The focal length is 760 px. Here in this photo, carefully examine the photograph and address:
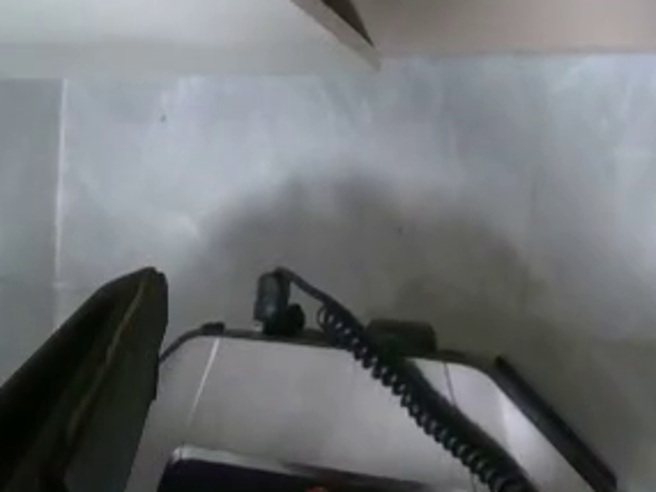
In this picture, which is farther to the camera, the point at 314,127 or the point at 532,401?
the point at 314,127

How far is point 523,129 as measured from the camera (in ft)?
2.449

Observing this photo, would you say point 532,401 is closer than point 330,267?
Yes

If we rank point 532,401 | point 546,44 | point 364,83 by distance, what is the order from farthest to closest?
point 364,83, point 546,44, point 532,401

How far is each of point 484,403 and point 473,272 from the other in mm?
275

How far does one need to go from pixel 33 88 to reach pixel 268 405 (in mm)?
540

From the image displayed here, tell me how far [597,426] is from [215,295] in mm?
438

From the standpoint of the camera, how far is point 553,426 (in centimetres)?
49.7

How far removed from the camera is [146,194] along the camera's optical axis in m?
0.910

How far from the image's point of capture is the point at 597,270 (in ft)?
2.340

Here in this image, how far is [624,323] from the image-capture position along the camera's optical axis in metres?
0.700

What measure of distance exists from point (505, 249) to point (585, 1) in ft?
0.801

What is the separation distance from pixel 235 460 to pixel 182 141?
43.5 cm

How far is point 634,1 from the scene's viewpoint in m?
0.602

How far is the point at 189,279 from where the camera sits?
885mm

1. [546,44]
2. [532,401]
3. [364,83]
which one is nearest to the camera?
[532,401]

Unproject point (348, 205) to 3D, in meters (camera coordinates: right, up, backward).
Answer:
(0.024, 0.042, -0.815)

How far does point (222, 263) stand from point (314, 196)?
0.133 m

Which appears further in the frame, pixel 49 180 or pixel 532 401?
pixel 49 180

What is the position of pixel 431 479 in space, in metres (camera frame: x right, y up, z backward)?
(0.073, -0.163, -0.513)

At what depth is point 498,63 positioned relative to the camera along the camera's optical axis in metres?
0.760

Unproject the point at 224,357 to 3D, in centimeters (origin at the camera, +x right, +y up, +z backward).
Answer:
(-7.7, -8.6, -58.0)

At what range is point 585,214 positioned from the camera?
2.363 ft
